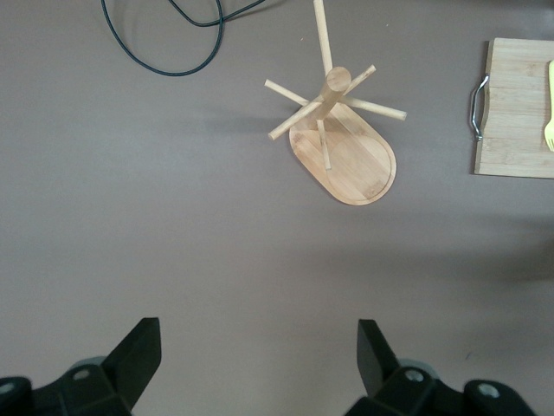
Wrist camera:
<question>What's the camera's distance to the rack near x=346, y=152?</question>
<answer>Approx. 615 mm</answer>
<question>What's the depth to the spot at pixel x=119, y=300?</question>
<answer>Approx. 654 mm</answer>
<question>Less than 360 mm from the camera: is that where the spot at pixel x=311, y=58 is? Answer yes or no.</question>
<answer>No</answer>
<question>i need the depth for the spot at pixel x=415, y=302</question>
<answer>Approx. 655 mm</answer>
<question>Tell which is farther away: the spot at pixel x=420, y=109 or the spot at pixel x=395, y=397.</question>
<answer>The spot at pixel x=420, y=109</answer>
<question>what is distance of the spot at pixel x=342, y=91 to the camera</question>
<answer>Approx. 335 mm</answer>
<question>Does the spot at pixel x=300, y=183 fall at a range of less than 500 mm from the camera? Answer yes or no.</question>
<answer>No</answer>
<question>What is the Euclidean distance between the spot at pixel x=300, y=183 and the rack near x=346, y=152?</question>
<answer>Approx. 101 mm</answer>
